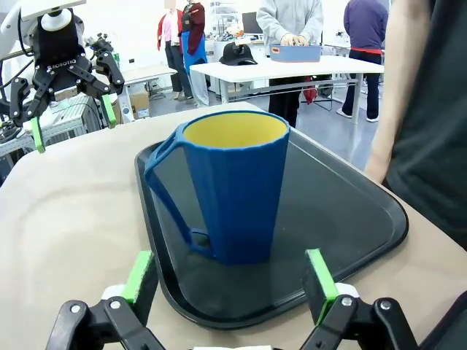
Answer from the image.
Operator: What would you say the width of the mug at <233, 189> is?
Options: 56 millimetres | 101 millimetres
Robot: 101 millimetres
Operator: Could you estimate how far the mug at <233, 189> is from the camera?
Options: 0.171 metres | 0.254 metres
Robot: 0.171 metres
